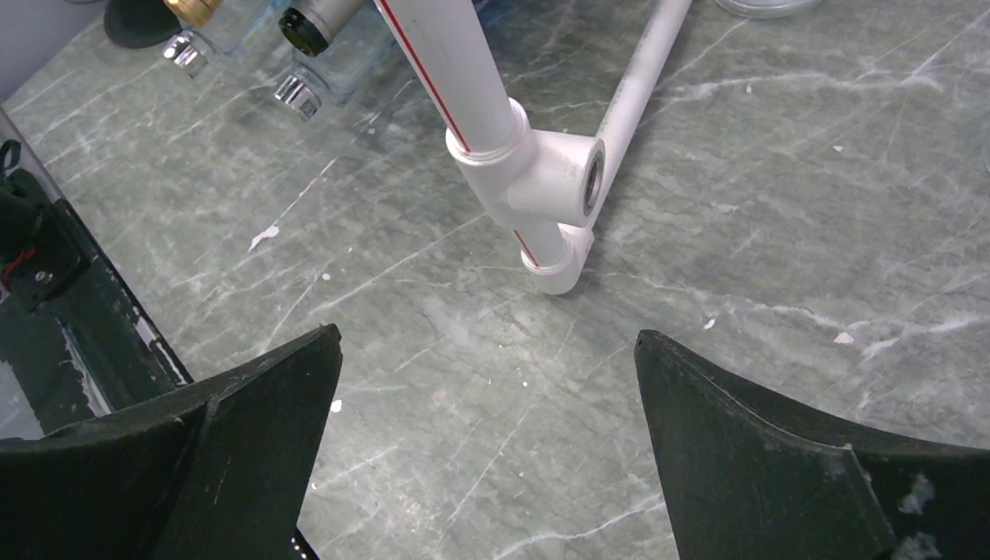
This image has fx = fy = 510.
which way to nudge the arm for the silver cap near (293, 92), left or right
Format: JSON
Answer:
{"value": "left"}
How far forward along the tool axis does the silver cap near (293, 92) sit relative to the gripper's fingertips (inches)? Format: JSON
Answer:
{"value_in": 10.8}
